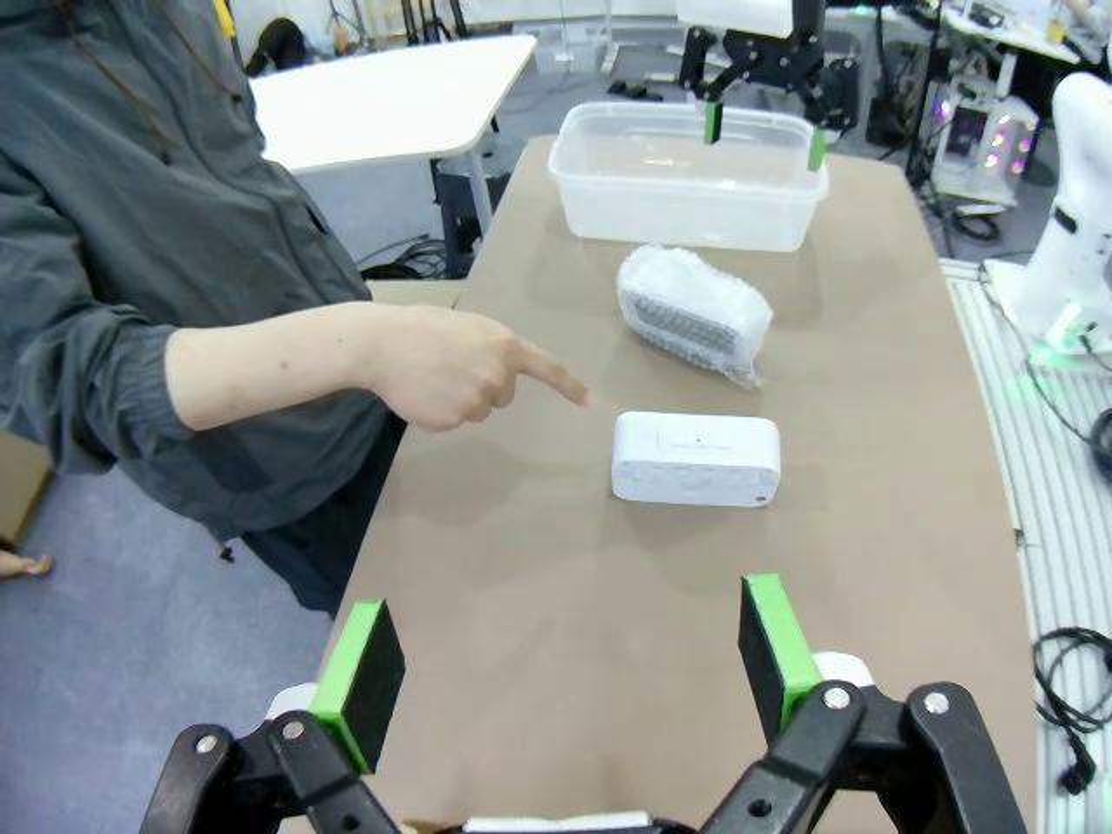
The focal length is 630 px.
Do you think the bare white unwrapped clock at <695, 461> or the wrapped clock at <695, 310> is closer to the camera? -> bare white unwrapped clock
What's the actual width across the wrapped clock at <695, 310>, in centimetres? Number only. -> 9.6
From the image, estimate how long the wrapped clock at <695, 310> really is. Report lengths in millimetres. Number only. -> 155
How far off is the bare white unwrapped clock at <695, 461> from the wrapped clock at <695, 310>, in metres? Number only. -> 0.165
